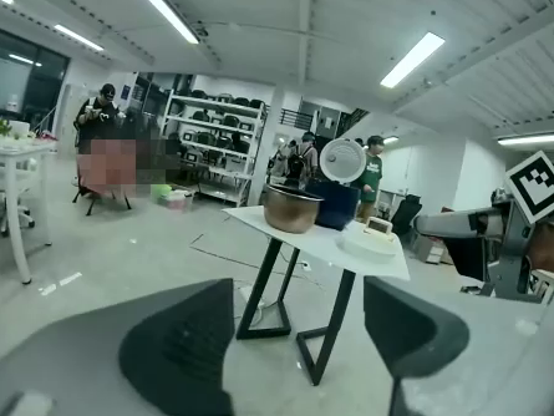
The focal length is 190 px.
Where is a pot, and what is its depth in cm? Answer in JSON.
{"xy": [289, 209], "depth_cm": 60.6}
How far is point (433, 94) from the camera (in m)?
2.720
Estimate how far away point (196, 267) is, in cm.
139.2
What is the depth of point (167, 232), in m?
1.767
